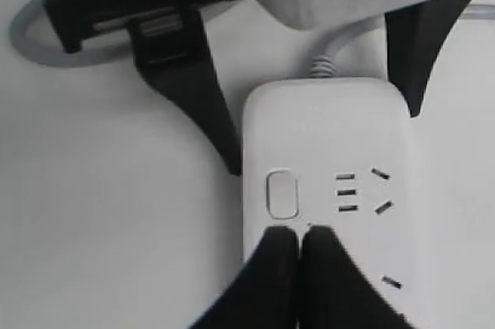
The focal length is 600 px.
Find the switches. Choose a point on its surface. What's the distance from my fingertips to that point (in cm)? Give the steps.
Where the fingertips would meet: at (299, 301), depth ≈ 12.0 cm
Switches: at (282, 194), depth ≈ 22.8 cm
Ahead = object depth - fingertip depth = 22.8 - 12.0 = 10.8 cm
Right of the fingertips ≈ -0.5 cm
Down from the fingertips ≈ -1.1 cm
Total distance = √(ahead² + right² + down²) = √(10.8² + (-0.5)² + (-1.1)²) = 10.9 cm
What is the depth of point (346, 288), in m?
0.090
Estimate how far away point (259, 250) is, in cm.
10.3
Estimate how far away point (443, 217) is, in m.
0.256
